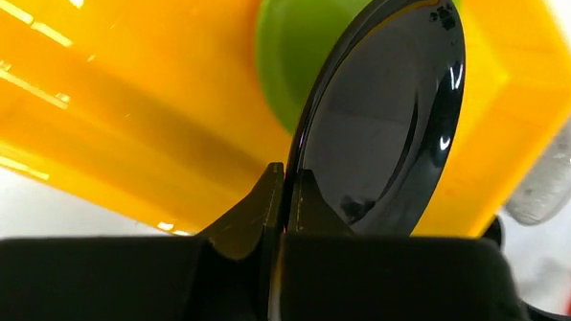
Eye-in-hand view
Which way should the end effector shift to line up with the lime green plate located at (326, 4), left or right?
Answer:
right
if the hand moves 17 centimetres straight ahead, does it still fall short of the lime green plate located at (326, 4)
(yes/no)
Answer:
no
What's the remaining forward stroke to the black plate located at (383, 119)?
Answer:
4.3 centimetres
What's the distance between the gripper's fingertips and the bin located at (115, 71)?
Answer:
12.3 centimetres
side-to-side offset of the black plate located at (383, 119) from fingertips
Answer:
right 4.4 centimetres
